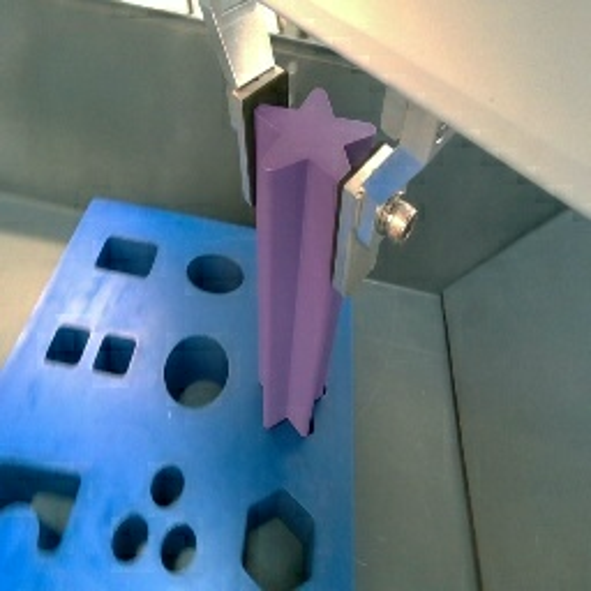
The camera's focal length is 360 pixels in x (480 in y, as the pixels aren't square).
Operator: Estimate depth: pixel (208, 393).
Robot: 28.3 cm.
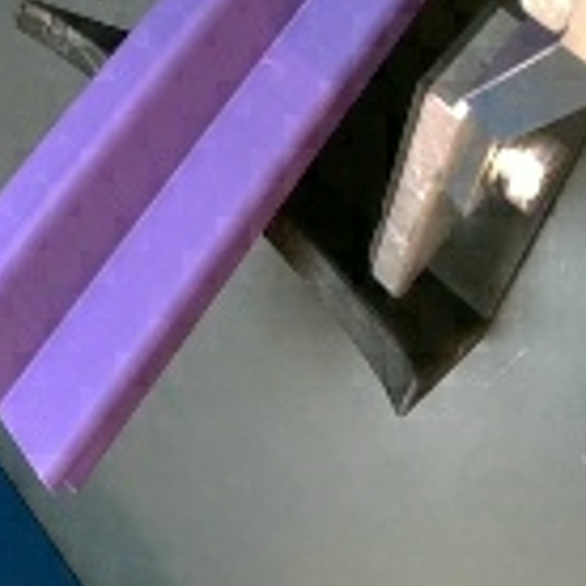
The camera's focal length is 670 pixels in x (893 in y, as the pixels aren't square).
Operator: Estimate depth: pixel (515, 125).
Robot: 10.2 cm.
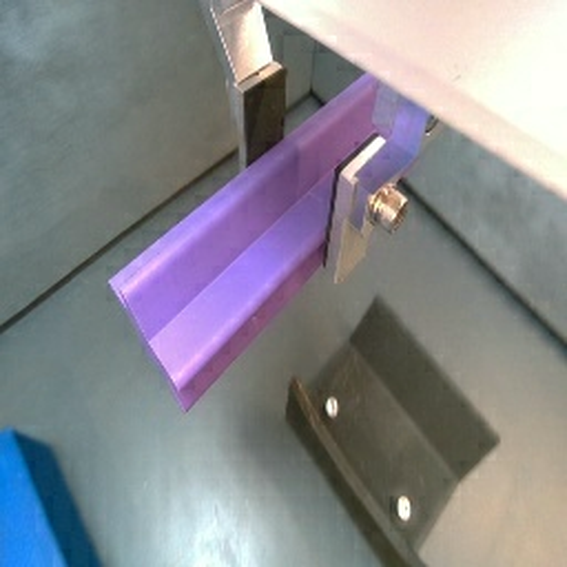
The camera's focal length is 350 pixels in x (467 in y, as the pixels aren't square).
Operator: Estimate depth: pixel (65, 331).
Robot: 31.4 cm.
